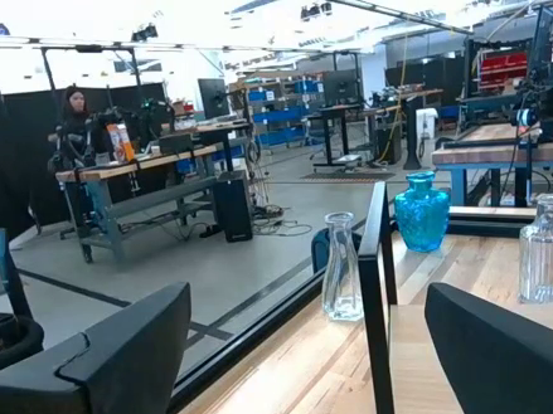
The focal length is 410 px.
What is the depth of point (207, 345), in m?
2.156
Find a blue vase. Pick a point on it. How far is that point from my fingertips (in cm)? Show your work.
Where the fingertips would meet: pixel (315, 301), depth ≈ 11.0 cm
Blue vase: pixel (423, 201), depth ≈ 65.4 cm
Forward = object depth - fingertip depth = 65.4 - 11.0 = 54.4 cm
Right of the fingertips ≈ 22.5 cm
Down from the fingertips ≈ -6.4 cm
Total distance = √(forward² + right² + down²) = √(54.4² + 22.5² + (-6.4)²) = 59.2 cm
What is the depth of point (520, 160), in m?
1.627
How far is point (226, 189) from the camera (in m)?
3.746
